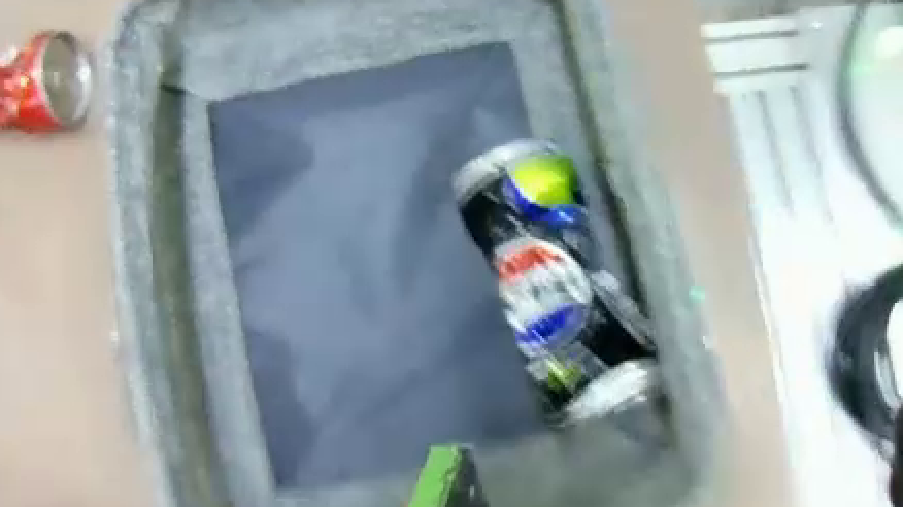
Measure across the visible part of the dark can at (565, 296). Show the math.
Actual span ≈ 12.3 cm
Edges: (503, 147), (613, 409)
Span in the image = √((613 − 503)² + (409 − 147)²) = 284 px
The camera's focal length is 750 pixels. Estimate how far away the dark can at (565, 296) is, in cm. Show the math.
Distance = focal length × actual span / span in the image = 750 × 12.3 / 284 = 32.5 cm
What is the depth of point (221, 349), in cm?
33.4
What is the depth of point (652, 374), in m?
0.31
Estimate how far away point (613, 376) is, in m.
0.31
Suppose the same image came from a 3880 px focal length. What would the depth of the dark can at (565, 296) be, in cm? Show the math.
Distance = focal length × actual span / span in the image = 3880 × 12.3 / 284 = 168.0 cm
